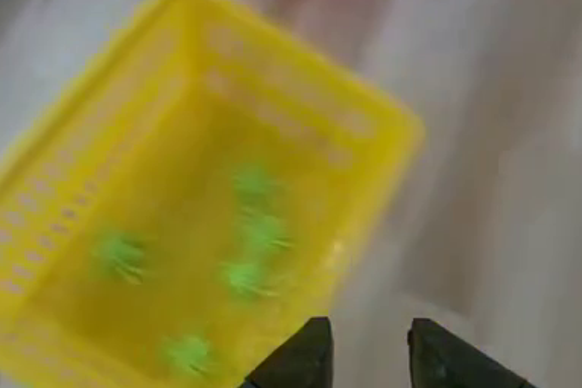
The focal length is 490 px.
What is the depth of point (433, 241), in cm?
24.6
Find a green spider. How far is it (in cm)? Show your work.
Pixel: (120, 248)
Endpoints: (97, 245), (144, 264)
Size in pixels = sqrt((144 - 97)^2 + (264 - 245)^2) = 51 px
Actual size ≈ 2.1 cm
Distance = focal length * actual size / size in pixels = 490 * 2.1 / 51 = 20.2 cm
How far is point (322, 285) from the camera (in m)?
0.17
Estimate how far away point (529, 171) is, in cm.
26.8
